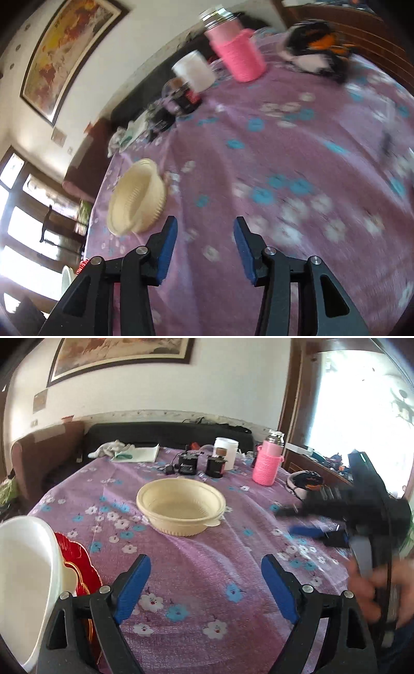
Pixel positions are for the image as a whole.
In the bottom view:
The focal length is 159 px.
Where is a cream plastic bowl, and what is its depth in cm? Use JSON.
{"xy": [179, 507], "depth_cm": 30.7}
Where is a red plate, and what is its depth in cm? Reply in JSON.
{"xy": [77, 565], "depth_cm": 12.2}
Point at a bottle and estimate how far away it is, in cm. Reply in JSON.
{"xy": [268, 465], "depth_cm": 46.7}
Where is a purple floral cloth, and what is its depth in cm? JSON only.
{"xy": [212, 571], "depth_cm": 19.5}
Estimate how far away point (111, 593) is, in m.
0.06
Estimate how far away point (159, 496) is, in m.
0.29
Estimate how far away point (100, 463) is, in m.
0.46
